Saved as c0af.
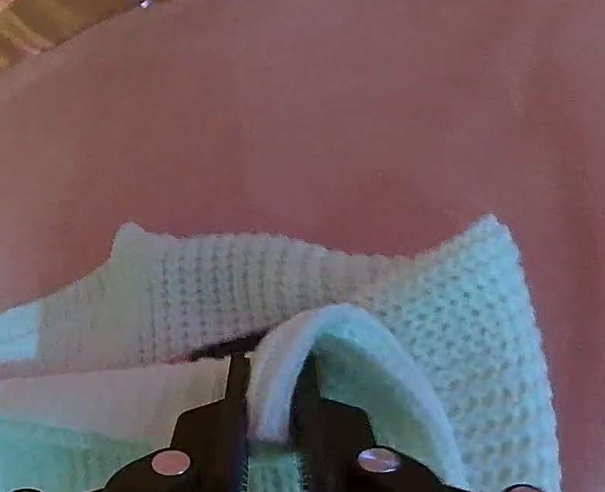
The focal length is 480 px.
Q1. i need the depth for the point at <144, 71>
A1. About 281 millimeters

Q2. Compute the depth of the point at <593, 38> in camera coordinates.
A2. About 173 millimeters

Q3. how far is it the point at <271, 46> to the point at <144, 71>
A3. About 92 millimeters

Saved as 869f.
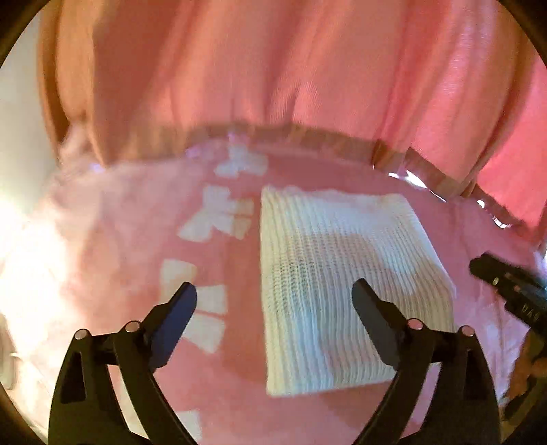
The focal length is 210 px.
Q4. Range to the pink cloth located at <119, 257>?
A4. About 221 millimeters

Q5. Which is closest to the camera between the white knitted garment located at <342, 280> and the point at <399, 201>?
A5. The white knitted garment located at <342, 280>

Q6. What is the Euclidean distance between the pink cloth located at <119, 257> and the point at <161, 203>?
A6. About 110 millimeters

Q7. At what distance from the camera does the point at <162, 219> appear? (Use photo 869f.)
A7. About 277 millimeters

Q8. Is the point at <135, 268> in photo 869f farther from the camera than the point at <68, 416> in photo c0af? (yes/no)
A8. Yes

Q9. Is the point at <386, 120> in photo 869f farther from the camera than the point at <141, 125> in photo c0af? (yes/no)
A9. Yes

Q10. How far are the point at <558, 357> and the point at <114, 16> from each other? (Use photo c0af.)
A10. About 376 millimeters

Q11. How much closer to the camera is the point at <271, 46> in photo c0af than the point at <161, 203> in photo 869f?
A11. 51 millimeters

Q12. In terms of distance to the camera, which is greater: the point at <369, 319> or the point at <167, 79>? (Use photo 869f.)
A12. The point at <167, 79>

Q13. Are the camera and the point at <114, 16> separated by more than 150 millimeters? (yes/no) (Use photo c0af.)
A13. Yes

